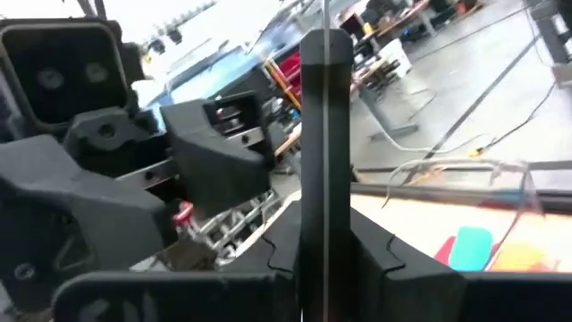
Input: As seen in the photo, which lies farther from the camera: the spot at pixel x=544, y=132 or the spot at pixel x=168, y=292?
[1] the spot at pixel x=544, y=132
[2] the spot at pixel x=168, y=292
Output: 1
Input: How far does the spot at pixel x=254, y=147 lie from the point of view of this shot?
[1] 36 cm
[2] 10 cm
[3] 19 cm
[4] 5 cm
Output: 3
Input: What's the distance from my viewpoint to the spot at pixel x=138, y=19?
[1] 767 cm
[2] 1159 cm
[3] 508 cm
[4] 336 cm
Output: 4
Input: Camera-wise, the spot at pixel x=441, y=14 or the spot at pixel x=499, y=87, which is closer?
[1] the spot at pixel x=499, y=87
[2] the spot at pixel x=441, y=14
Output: 1
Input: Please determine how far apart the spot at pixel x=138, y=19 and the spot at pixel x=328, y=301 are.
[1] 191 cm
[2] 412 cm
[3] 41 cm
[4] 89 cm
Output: 2
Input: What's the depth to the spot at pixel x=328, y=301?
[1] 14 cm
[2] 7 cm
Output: 2
